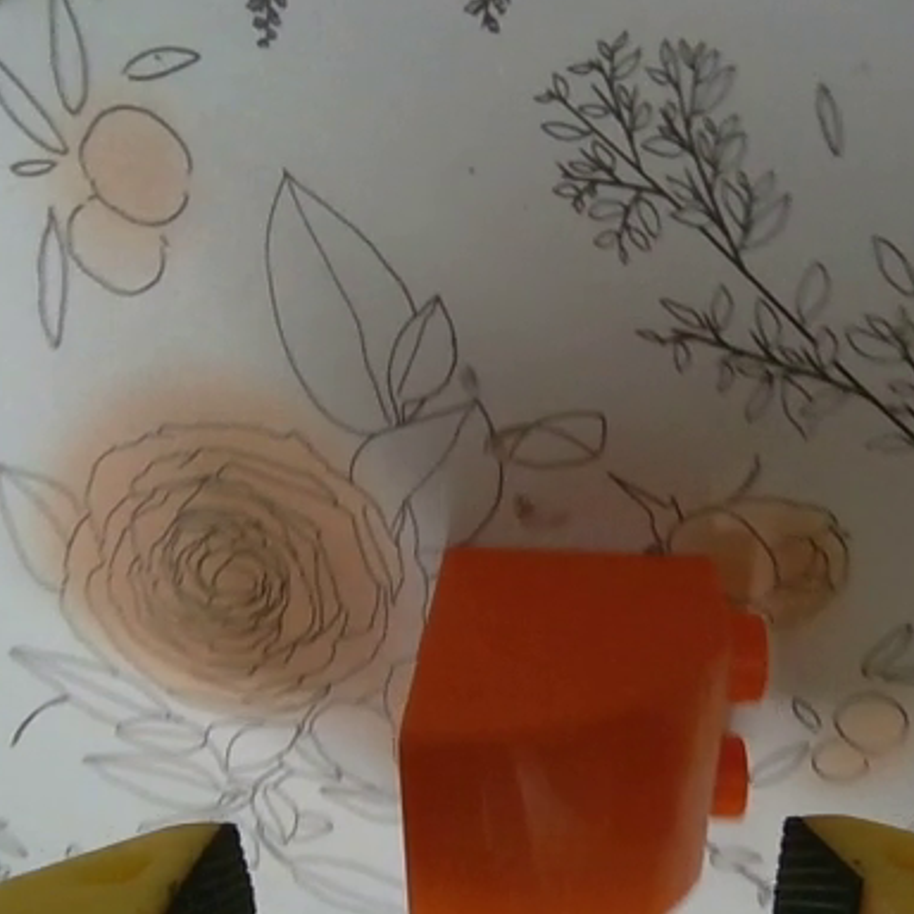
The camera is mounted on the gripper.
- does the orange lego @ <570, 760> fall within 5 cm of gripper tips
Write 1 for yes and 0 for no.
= 1
